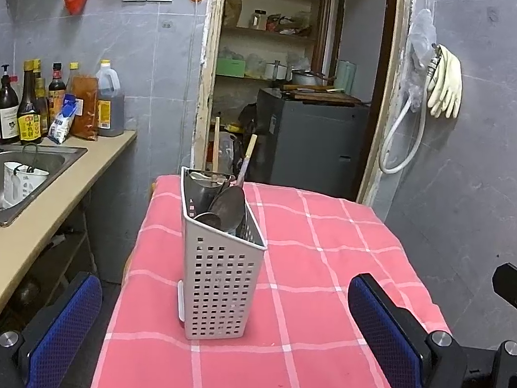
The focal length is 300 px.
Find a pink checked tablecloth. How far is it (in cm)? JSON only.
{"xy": [278, 366], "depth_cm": 29.0}
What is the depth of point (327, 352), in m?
0.309
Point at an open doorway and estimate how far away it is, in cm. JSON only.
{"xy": [307, 57], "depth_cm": 207.5}
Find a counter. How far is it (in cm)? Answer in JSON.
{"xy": [46, 222], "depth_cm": 46.3}
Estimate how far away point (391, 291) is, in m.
0.404
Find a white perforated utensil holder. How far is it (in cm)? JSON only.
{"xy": [220, 275], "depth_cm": 27.1}
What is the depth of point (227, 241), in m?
0.253
